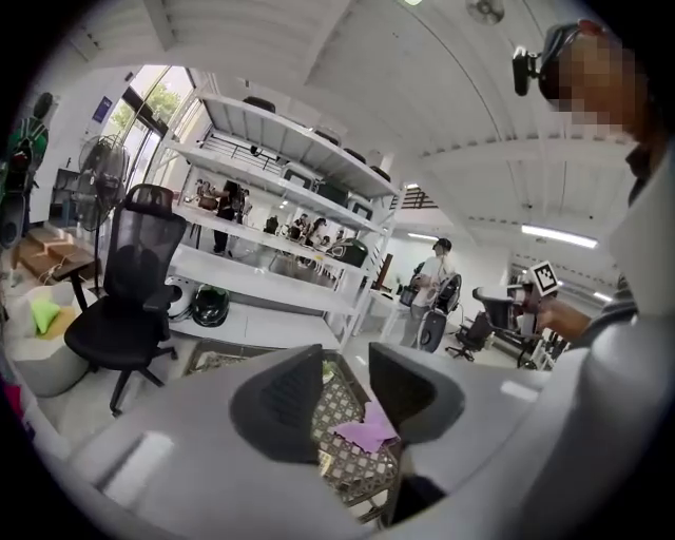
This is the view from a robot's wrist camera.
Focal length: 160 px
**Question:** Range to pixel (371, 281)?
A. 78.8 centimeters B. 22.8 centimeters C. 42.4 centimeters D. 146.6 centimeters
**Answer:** D

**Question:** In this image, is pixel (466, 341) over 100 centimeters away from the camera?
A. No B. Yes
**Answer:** B

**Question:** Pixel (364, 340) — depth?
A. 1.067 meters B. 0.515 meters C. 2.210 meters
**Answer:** C

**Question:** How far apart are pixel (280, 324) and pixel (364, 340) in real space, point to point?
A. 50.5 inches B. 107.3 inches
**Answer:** A

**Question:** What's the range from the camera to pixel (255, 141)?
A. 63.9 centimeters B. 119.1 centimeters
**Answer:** B

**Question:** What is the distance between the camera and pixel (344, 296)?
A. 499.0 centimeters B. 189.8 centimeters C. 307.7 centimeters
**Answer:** B

